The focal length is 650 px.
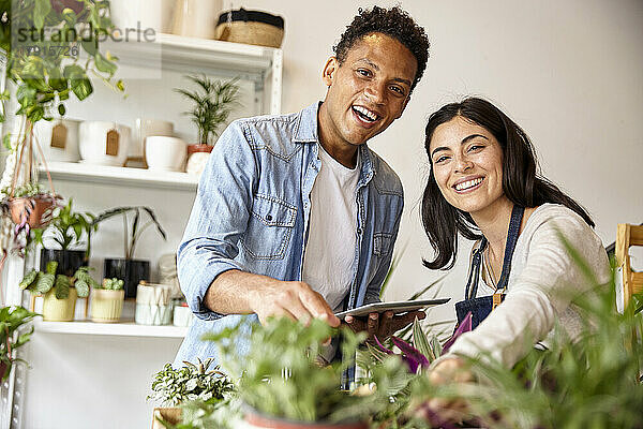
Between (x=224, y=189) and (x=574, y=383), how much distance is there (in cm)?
101

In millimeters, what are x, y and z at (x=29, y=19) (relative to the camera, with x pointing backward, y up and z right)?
(-1888, 561, -842)

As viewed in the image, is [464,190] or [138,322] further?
[138,322]

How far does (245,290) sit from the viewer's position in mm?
1009

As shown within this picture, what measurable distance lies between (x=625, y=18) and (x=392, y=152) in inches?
52.6

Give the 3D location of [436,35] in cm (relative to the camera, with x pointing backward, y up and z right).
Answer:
(-276, 75, 49)

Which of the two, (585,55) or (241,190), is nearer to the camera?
(241,190)

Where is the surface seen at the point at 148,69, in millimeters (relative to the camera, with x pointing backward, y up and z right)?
(-2348, 521, -621)

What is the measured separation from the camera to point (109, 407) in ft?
7.64

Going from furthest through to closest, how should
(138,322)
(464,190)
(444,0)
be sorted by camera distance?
(444,0) > (138,322) > (464,190)

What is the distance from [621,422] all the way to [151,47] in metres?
1.97

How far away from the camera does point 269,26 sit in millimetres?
2229

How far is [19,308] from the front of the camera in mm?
1937

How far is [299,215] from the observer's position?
1553 millimetres

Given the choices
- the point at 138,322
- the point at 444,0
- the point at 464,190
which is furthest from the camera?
the point at 444,0

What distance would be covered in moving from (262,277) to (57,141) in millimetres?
1315

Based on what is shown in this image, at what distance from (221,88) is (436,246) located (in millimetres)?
1085

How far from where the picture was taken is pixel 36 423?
7.42ft

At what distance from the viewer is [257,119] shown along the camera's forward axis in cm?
158

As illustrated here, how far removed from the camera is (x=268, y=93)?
95.4 inches

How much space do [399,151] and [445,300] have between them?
5.17ft

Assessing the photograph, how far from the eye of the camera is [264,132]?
154cm

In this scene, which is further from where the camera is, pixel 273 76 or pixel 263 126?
pixel 273 76
